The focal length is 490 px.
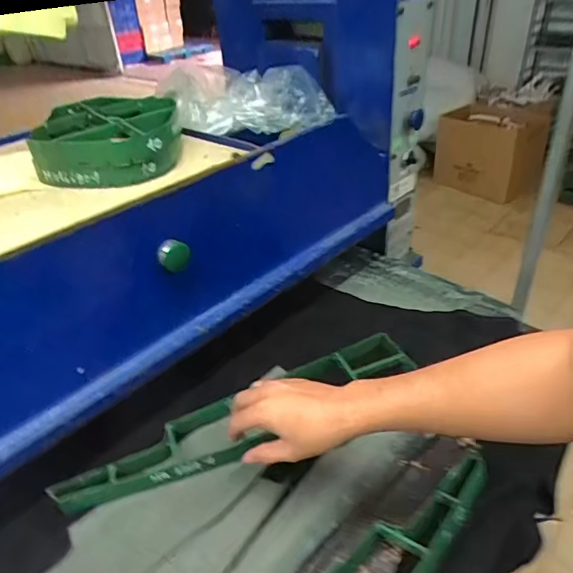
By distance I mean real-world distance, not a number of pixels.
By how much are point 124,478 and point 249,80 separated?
715mm

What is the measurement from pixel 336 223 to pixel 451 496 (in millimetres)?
613

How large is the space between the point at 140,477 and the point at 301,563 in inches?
8.46

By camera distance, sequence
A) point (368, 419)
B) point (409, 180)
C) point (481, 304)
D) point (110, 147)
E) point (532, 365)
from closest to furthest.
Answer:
point (532, 365) → point (368, 419) → point (110, 147) → point (481, 304) → point (409, 180)

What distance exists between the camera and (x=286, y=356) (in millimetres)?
789

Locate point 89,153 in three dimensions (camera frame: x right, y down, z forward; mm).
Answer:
(-247, -167, 609)

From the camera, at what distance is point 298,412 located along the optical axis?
495 millimetres

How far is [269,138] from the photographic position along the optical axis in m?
0.81

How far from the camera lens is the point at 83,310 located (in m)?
0.58

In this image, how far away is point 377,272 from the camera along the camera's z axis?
38.01 inches

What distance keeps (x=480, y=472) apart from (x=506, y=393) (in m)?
0.20

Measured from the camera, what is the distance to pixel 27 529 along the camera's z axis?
25.74 inches

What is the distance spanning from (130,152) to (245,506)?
458 millimetres

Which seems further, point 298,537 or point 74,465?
point 74,465

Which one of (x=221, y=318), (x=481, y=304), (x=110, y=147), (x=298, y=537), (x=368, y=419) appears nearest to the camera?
(x=368, y=419)

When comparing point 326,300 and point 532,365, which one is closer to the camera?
point 532,365

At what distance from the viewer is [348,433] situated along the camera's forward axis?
483 mm

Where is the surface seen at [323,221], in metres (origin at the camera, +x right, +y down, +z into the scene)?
(0.077, -0.136, 1.014)

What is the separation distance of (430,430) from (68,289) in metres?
0.42

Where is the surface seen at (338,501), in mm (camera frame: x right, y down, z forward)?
(60, 251, 567)

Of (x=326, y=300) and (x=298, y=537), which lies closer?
(x=298, y=537)

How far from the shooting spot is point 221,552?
540 millimetres

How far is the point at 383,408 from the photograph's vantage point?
469 mm
